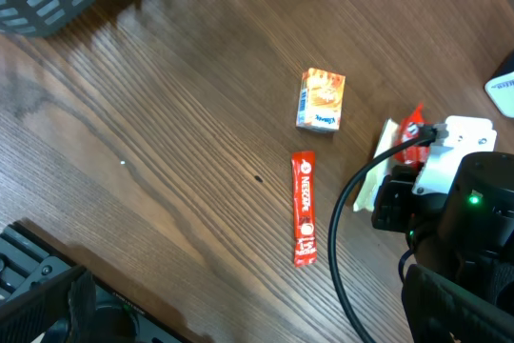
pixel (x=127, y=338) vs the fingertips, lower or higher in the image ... Lower.
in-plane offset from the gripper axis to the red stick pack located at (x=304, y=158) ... 7 cm to the right, then 9 cm down.
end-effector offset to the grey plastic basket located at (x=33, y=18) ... 19 cm to the left, then 8 cm up, then 23 cm forward.
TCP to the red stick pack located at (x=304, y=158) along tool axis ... 31 cm.
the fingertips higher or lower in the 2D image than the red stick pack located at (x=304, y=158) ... Lower.
